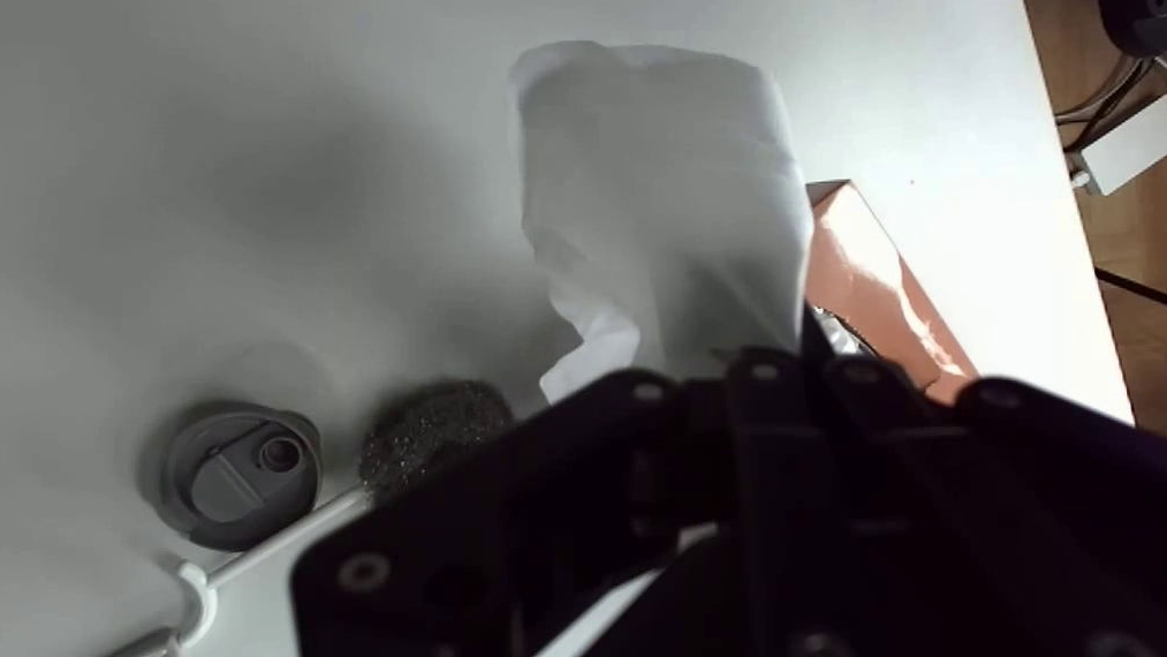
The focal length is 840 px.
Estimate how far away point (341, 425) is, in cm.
50.8
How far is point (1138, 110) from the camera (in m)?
1.413
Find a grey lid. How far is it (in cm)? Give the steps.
Position in the image: (241, 476)
Edges: (161, 468), (319, 486)
Span in the image = sqrt((319 - 161)^2 + (486 - 468)^2) = 159 px
Actual span: about 8.6 cm
Depth = focal length * actual span / span in the image = 840 * 8.6 / 159 = 45.4 cm
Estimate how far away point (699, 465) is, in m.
0.124
